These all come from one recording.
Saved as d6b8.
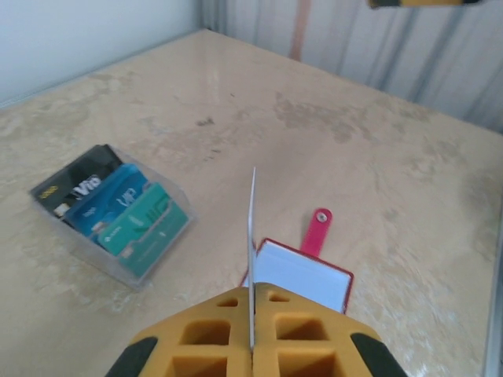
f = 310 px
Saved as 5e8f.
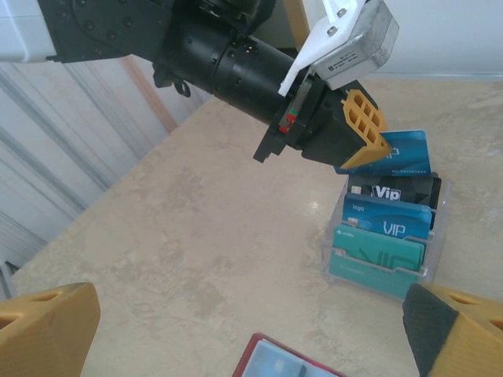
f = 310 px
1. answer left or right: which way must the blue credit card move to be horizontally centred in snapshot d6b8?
right
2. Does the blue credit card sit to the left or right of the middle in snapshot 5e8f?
right
